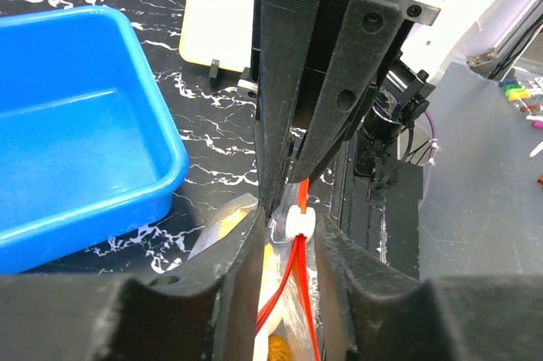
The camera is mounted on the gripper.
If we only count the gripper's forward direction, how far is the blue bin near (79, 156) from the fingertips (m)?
Approximately 0.24 metres
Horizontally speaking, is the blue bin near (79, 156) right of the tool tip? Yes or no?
No
